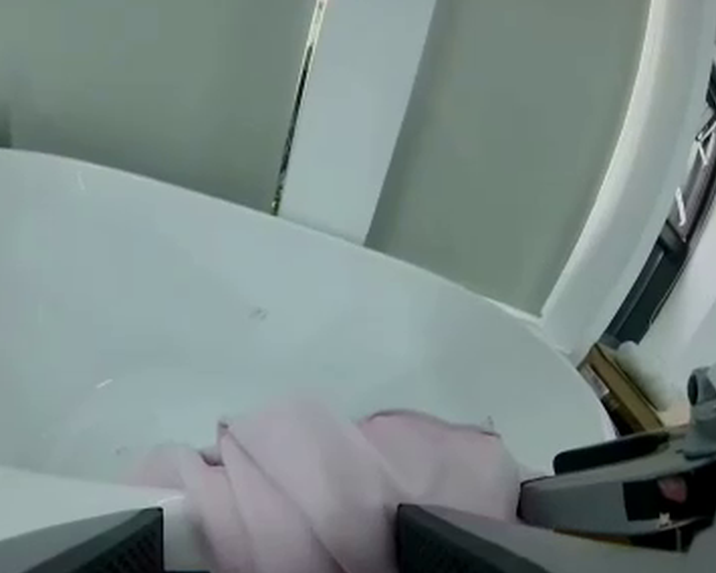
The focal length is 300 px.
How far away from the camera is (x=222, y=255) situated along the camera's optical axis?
601 millimetres

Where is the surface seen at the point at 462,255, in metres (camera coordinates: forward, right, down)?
(0.979, 0.324, -0.102)

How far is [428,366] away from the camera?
2.521 feet

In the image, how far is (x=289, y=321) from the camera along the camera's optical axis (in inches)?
26.52

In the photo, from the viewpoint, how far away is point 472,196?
91.1 cm

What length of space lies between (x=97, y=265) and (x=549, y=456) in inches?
37.93

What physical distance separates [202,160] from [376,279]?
1.718 feet

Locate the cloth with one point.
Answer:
[305, 553]

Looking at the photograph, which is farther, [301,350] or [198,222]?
[301,350]

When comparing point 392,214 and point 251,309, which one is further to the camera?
point 392,214

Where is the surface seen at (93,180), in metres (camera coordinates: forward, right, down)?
(0.481, -0.509, -0.250)

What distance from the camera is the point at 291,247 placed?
0.65 m

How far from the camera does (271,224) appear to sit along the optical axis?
0.63 m

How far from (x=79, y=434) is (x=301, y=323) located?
55.0 cm

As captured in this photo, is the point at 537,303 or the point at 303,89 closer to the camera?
the point at 303,89

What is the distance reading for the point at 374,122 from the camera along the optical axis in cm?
64.6

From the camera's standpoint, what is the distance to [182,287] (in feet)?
1.89

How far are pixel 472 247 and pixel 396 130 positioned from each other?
1.504 feet
